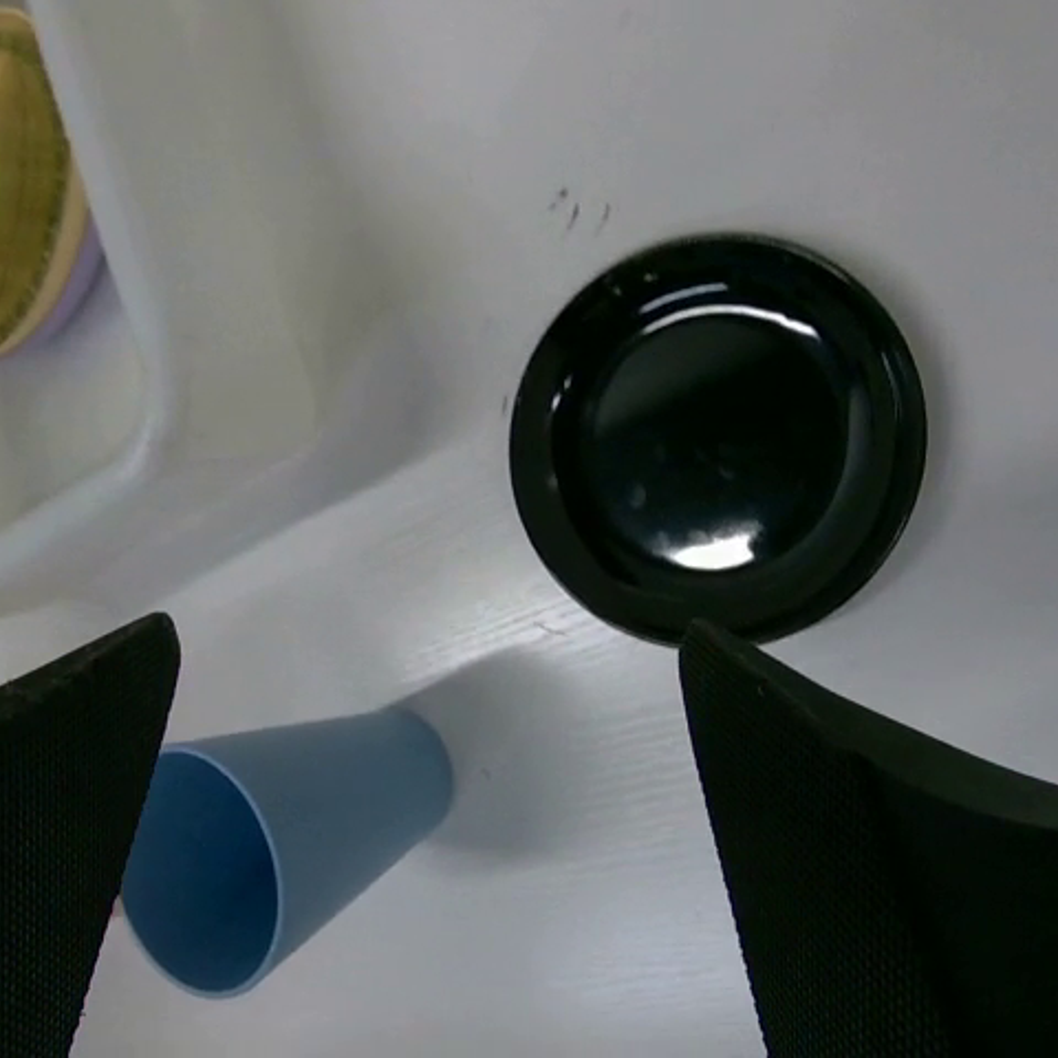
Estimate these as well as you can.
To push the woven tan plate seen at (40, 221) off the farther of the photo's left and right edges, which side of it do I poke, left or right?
left

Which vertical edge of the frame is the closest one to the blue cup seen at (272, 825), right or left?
left

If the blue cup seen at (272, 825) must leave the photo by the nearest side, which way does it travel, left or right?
left

